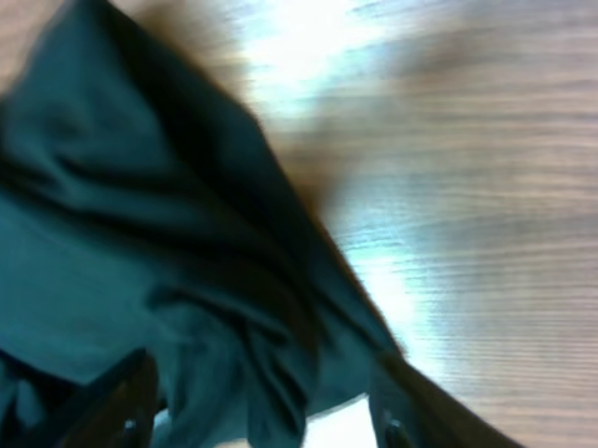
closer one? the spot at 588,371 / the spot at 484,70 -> the spot at 484,70
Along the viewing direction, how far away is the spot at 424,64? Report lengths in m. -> about 0.140 meters
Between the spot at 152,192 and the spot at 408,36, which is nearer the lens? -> the spot at 408,36
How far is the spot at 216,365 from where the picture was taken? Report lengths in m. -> about 0.180 meters
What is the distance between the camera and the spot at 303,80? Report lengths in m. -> about 0.150 meters
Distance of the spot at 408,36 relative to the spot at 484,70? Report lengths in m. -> about 0.027 meters
